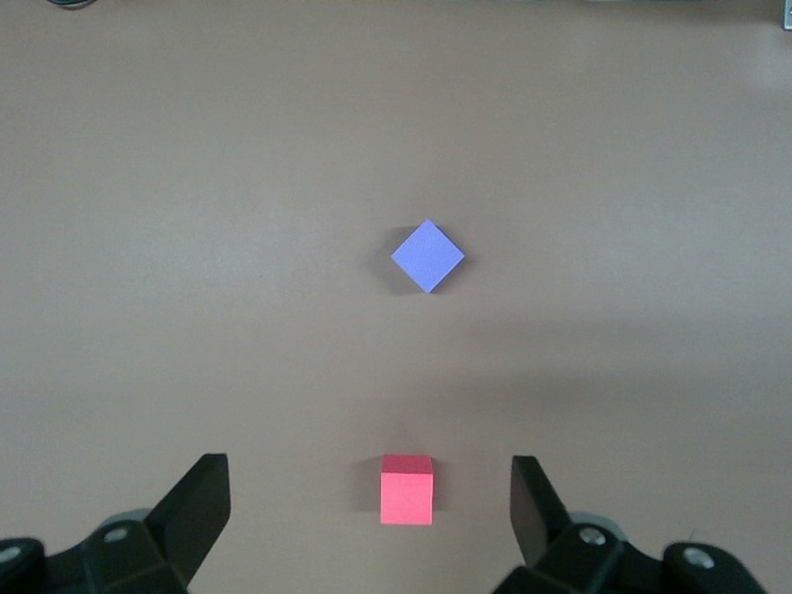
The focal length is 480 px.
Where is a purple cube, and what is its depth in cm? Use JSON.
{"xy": [427, 254], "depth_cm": 54.5}
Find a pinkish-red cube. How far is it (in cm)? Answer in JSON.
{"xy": [408, 477], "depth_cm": 55.4}
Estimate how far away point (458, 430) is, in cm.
61.2
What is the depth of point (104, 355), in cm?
60.4
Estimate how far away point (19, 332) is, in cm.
60.1
